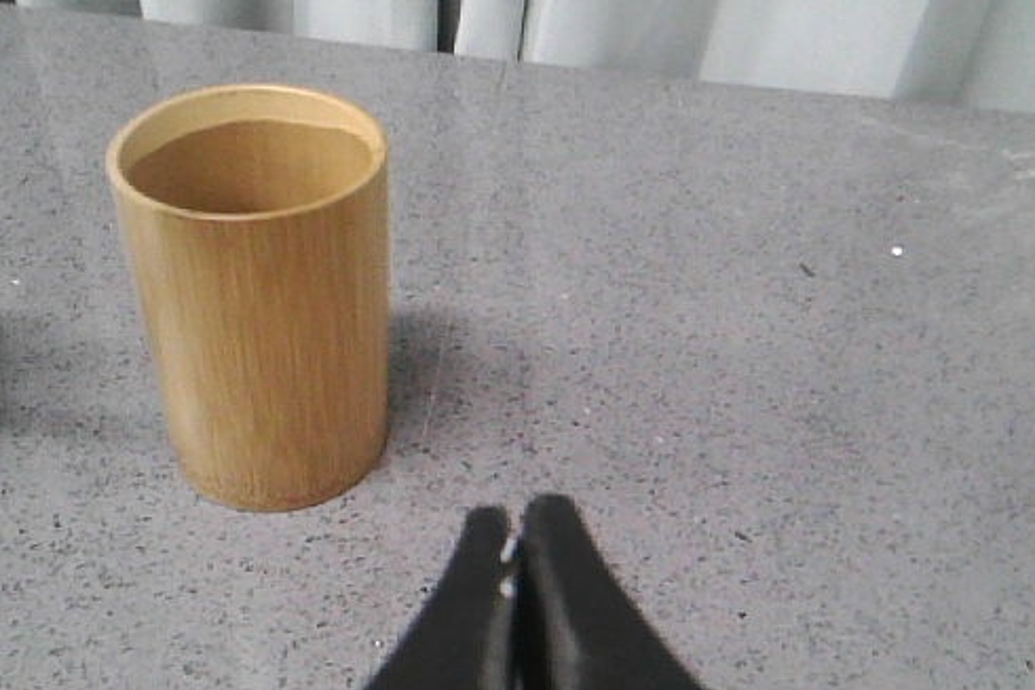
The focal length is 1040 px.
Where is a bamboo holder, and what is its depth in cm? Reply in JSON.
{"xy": [250, 188], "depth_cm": 36.4}
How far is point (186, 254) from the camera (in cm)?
29.4
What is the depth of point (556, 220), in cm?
52.7
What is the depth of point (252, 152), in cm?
35.6
